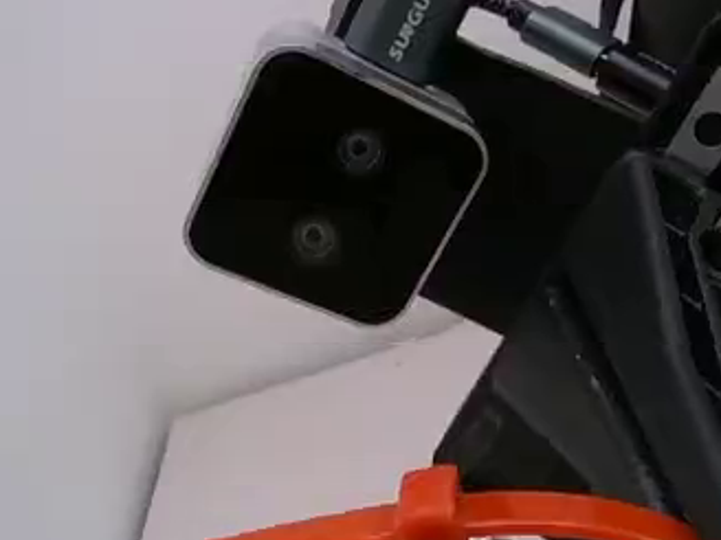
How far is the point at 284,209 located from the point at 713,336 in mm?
75

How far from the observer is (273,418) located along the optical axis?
3.051 feet

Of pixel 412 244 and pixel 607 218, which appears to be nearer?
pixel 607 218

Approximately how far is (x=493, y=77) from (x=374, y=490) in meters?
0.643

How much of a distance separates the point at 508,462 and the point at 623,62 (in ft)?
0.291

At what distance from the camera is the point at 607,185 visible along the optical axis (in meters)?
0.134

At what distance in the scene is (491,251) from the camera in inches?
6.45

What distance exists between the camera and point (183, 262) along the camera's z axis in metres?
0.940

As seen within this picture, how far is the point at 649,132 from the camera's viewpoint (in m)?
0.152

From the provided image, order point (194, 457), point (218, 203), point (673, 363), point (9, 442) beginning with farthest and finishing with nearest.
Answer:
point (194, 457)
point (9, 442)
point (218, 203)
point (673, 363)

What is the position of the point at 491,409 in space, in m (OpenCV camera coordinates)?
(0.023, 0.025, 0.151)

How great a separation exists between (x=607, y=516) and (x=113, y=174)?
2.850ft

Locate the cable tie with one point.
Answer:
(517, 521)

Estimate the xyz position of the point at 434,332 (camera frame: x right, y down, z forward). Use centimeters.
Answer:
(8.6, 7.2, 97.8)

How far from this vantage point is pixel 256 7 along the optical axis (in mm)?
839

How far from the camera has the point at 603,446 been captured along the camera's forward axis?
102 millimetres

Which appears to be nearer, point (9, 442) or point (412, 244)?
point (412, 244)

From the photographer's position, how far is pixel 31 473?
0.713 metres
